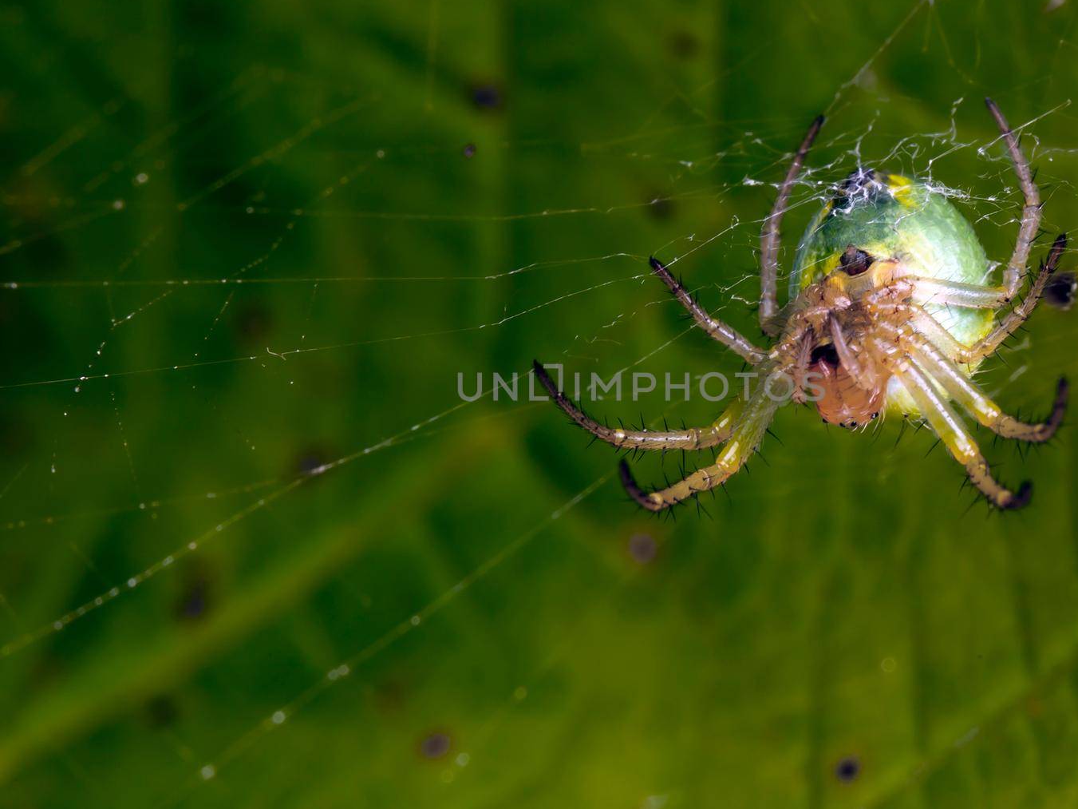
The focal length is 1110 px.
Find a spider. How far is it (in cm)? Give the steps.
Pixel: (866, 329)
Endpoints: (613, 444), (1065, 237)
Apparent size = √((1065 - 613)² + (444 - 237)²) = 497 px
Physical size ≈ 1.2 cm
Distance from the camera = focal length · physical size / apparent size = 1110 · 1.2 / 497 = 2.7 cm
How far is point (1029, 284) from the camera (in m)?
0.025
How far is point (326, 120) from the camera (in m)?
0.021
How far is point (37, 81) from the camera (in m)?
0.019
